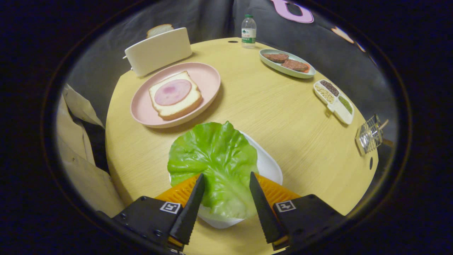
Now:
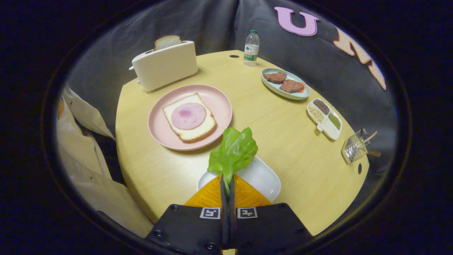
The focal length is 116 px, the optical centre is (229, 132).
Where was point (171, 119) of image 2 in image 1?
[154, 97]
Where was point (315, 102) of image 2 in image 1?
[322, 82]
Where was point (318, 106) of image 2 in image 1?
[326, 86]
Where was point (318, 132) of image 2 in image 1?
[329, 113]
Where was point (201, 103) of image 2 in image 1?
[188, 79]
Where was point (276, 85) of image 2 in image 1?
[277, 63]
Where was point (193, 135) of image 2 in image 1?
[173, 111]
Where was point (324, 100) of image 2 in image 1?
[331, 82]
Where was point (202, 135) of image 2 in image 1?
[183, 110]
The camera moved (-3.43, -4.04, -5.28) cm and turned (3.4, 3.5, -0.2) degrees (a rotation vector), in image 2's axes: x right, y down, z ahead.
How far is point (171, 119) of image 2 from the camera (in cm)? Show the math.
Match in image 1: (154, 97)
Lens distortion: too large to triangulate
Estimated depth ≈ 24.4 cm
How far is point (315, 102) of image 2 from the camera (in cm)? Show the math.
Match in image 1: (322, 82)
Lens distortion: too large to triangulate
Estimated depth ≈ 32.1 cm
